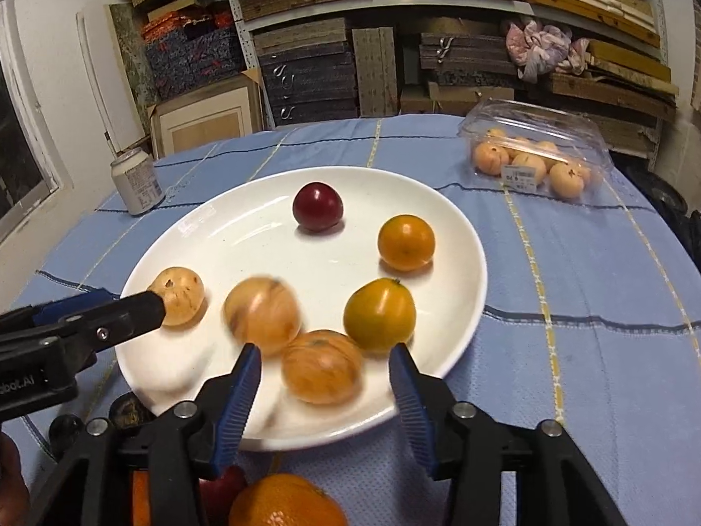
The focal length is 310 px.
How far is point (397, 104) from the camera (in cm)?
110.6
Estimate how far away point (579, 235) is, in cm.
21.1
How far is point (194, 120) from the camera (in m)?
1.200
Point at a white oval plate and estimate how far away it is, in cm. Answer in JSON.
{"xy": [246, 232], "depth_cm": 27.9}
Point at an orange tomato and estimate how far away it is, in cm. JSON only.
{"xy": [405, 241], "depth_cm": 18.8}
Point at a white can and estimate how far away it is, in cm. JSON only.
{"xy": [134, 178], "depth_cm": 36.4}
